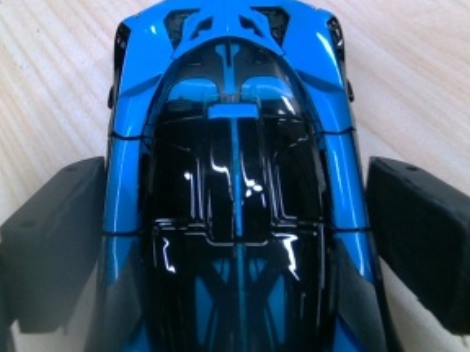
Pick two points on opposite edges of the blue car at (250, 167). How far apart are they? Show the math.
Real span ≈ 5.7 cm
Endpoints: (108, 167), (359, 167)
Span in pixels = 359 - 108 = 251 px
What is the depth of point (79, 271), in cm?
7.5
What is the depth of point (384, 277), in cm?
8.8
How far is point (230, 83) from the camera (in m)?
0.081
